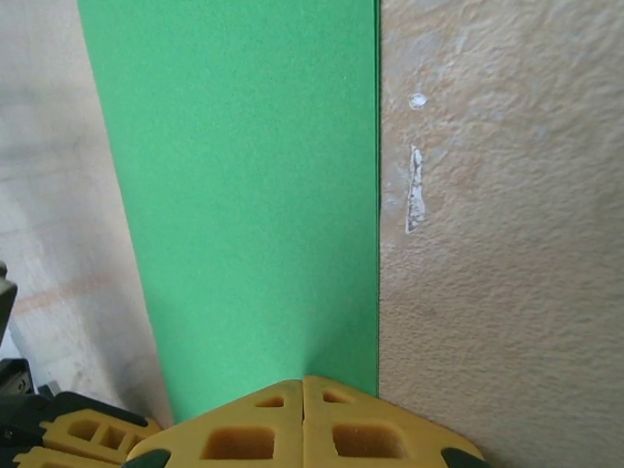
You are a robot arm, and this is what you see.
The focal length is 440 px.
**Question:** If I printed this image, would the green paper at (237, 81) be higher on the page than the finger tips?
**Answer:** yes

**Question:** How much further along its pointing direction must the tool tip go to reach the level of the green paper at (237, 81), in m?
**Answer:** roughly 0.017 meters

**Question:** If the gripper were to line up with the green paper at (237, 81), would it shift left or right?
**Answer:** left

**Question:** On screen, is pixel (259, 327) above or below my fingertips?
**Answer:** above

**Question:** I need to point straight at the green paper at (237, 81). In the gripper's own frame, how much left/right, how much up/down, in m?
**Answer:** left by 0.013 meters and up by 0.062 meters

